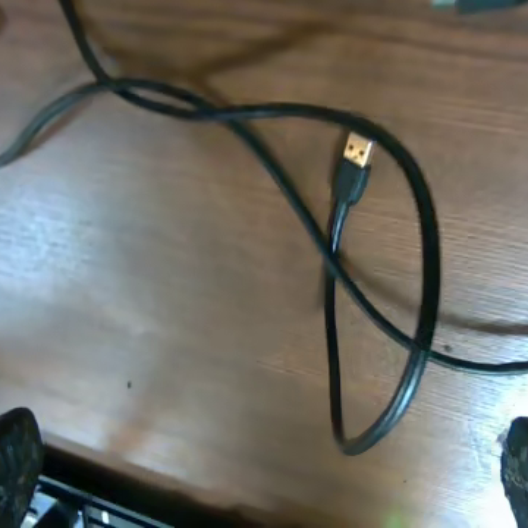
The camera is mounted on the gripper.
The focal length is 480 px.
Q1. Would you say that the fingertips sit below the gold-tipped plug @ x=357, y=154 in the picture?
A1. Yes.

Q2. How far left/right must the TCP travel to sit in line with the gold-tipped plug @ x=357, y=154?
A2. Just about 1.4 in to the right.

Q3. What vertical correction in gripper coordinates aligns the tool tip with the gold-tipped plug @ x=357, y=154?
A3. Go 1.1 in up.

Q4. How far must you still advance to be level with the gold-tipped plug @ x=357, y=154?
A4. Something like 5.5 in.

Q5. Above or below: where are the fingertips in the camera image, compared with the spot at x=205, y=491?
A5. In the camera image, the fingertips are above the spot at x=205, y=491.

